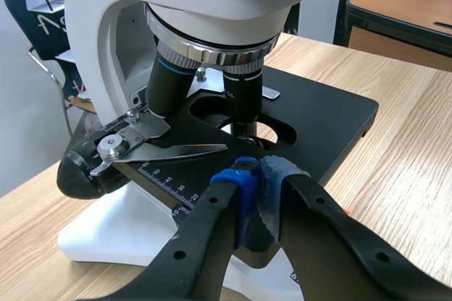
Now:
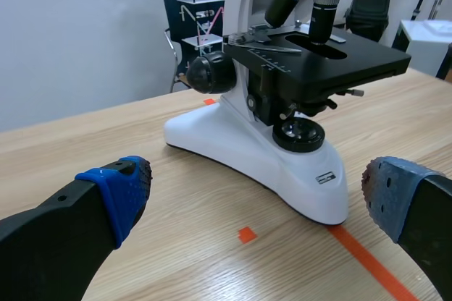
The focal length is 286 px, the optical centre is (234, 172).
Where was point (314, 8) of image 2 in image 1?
[227, 78]
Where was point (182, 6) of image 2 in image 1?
[40, 17]
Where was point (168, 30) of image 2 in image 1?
[33, 50]
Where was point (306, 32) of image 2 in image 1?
[219, 88]
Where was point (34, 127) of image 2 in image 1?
out of view
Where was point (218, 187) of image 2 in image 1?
out of view
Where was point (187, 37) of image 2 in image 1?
[61, 52]
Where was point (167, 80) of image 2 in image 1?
[57, 105]
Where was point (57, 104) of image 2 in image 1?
out of view
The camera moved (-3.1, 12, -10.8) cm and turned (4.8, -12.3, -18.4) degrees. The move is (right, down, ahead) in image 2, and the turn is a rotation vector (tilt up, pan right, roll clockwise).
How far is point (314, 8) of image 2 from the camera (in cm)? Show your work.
In image 1: (227, 78)
Lens distortion: small
Without the rotation = (227, 78) rotated by (-4.8, 12.3, 18.4) degrees = (314, 114)
Shift in y = 114 - 8 = 106 px
Pixels from centre = 114 - 172 = -58 px
Depth = (focal length * move down - pixels from centre * move ahead) / shift = (286 * 12 - (-58) * (-10.8)) / 106 = (3432 - 626.4) / 106 = 2805.6 / 106 = 26.5 cm
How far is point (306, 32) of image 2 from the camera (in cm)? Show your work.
In image 1: (219, 88)
Lens distortion: small
Without the rotation = (219, 88) rotated by (-4.8, 12.3, 18.4) degrees = (303, 121)
Shift in y = 121 - 32 = 89 px
Pixels from centre = 121 - 172 = -51 px
Depth = (focal length * move down - pixels from centre * move ahead) / shift = (286 * 12 - (-51) * (-10.8)) / 89 = (3432 - 550.8) / 89 = 2881.2 / 89 = 32.4 cm
